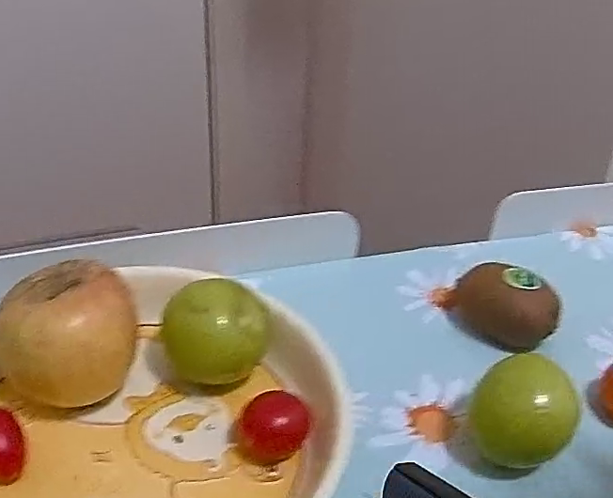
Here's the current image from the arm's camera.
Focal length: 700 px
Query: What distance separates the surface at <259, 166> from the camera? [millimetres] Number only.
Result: 1426
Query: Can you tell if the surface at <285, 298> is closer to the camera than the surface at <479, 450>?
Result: Nope.
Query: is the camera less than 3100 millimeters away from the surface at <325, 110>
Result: Yep.
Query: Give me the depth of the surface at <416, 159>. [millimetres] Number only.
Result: 981
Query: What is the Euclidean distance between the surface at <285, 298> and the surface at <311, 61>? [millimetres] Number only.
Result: 969
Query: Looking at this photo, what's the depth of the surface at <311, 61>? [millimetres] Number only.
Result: 1307
